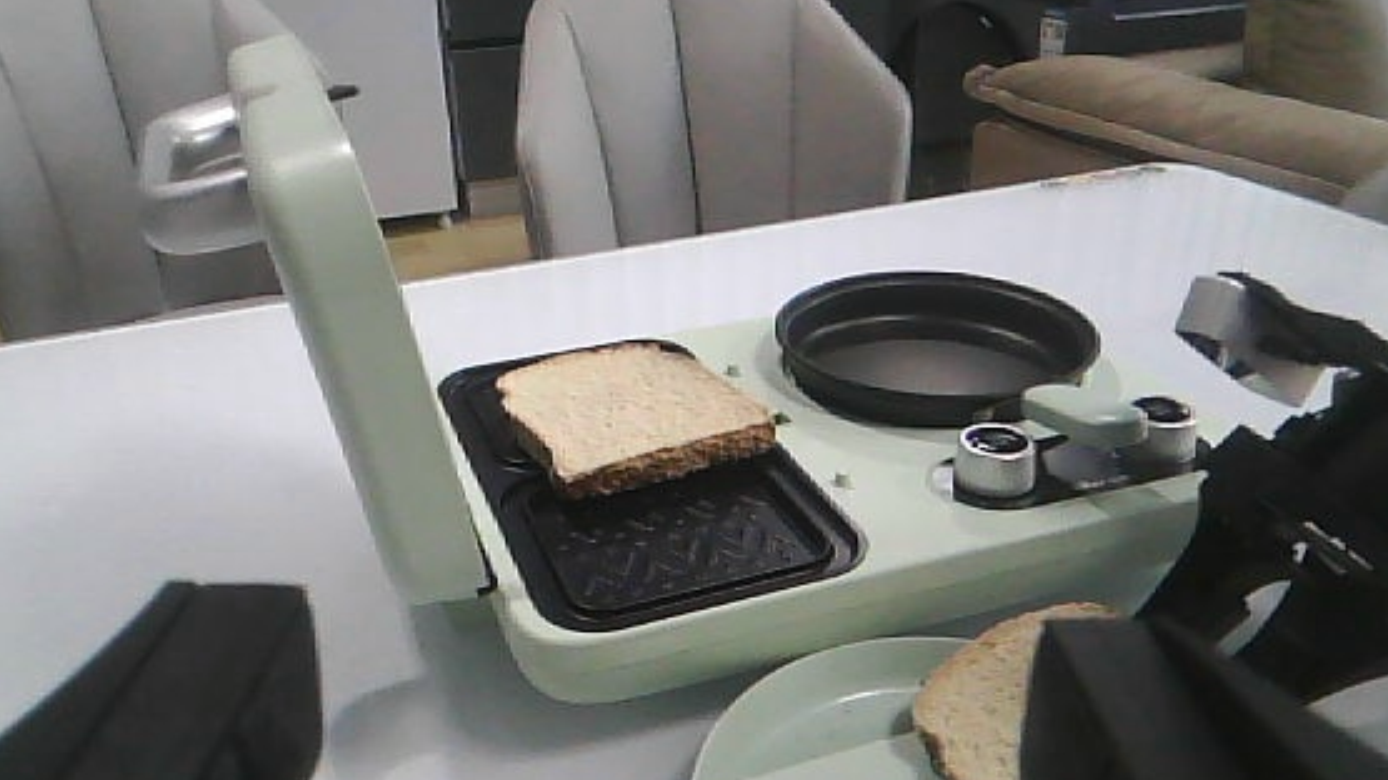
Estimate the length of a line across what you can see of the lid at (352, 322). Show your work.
True size: about 3.1 cm
Edge pixels: (305, 339), (404, 304)
Apparent size = sqrt((404 - 305)^2 + (339 - 304)^2) = 105 px
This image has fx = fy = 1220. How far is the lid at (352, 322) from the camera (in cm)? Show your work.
Distance from the camera = focal length * true size / apparent size = 1220 * 3.1 / 105 = 36.0 cm
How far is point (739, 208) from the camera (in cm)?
150.3
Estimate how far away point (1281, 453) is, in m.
0.405
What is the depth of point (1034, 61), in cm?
193.4
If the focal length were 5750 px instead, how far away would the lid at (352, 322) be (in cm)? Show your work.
Distance from the camera = focal length * true size / apparent size = 5750 * 3.1 / 105 = 169.8 cm
